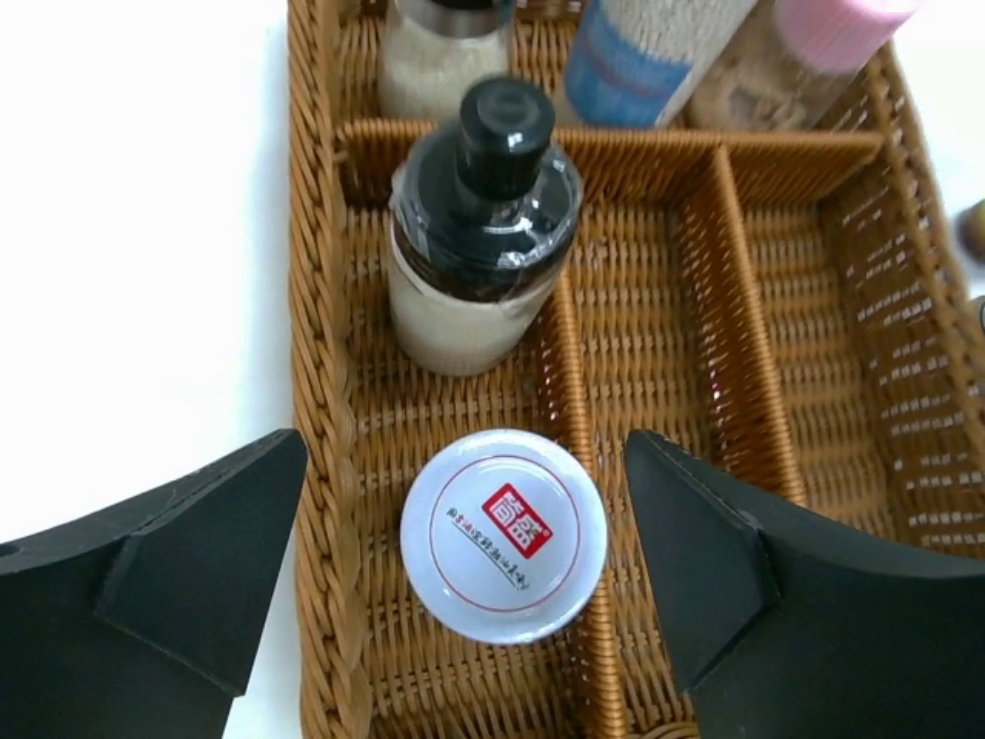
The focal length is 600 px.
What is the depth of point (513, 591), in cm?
17.2
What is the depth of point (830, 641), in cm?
6.1
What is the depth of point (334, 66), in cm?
27.1
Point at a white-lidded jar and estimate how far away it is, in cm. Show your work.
Pixel: (502, 535)
Endpoints: (504, 430), (504, 644)
Size in the image = 644 - 430 = 214 px
Real size ~ 6.1 cm
Distance from the camera = focal length * real size / size in the image = 600 * 6.1 / 214 = 17.1 cm
